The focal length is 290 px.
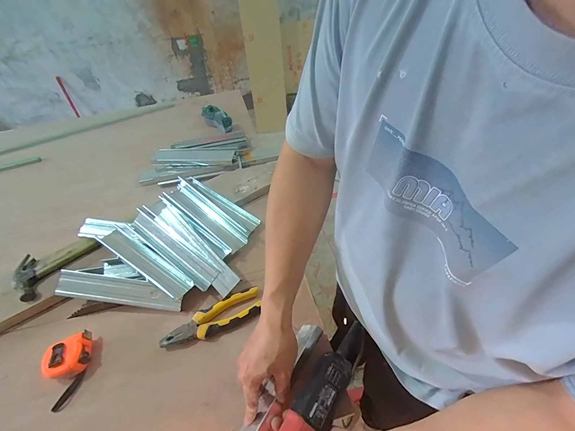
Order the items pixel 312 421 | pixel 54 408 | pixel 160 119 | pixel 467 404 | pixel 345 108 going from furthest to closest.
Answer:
1. pixel 160 119
2. pixel 54 408
3. pixel 312 421
4. pixel 467 404
5. pixel 345 108

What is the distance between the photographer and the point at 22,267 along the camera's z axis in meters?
0.587

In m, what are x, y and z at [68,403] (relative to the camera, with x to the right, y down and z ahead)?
(-0.355, 0.304, 0.462)

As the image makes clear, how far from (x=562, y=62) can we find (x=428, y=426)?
367 mm

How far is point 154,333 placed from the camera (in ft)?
1.734

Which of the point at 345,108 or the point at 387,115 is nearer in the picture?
the point at 387,115

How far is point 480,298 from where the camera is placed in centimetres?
21.7

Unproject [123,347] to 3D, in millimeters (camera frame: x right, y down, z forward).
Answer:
(-298, 241, 519)

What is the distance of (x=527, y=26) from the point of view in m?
0.138

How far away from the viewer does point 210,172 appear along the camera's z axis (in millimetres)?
799

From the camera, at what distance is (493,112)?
163 mm

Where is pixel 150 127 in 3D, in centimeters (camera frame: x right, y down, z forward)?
(-49.9, -32.1, 104.1)

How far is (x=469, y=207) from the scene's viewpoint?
195mm

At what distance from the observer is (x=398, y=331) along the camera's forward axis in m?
0.330

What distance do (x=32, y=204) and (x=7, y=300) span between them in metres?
0.298

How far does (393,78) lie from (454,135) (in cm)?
6.3

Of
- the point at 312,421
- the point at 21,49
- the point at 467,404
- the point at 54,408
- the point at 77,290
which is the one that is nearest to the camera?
the point at 467,404

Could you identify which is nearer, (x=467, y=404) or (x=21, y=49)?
(x=467, y=404)

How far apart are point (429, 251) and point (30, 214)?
3.030ft

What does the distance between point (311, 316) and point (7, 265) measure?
27.47 inches

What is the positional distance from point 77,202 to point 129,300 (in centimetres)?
39.9

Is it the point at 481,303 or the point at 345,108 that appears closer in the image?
the point at 481,303

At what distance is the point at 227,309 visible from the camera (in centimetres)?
55.2
